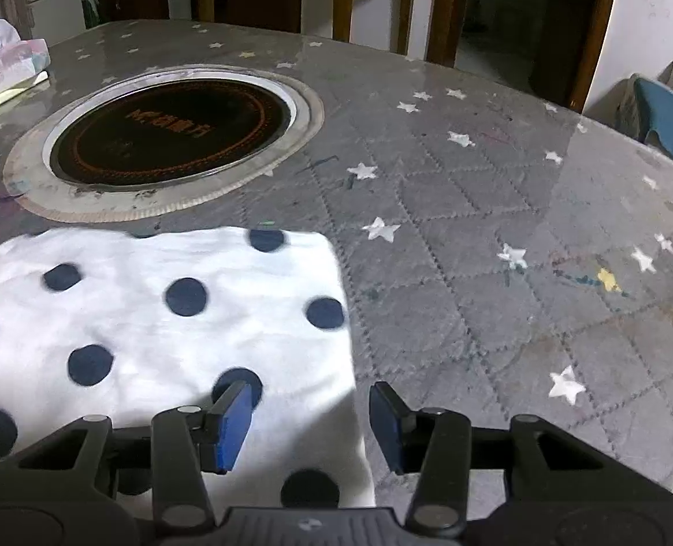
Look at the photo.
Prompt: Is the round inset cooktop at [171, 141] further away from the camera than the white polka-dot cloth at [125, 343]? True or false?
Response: True

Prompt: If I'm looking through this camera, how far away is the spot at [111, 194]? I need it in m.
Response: Roughly 0.289 m

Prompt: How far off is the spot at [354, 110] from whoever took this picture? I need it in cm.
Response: Roughly 40.0 cm

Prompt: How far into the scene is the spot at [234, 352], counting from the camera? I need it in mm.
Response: Roughly 155 mm

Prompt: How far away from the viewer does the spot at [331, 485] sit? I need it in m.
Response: Roughly 0.128 m

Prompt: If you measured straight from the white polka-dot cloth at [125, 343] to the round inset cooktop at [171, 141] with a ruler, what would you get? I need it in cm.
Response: Roughly 25.5 cm

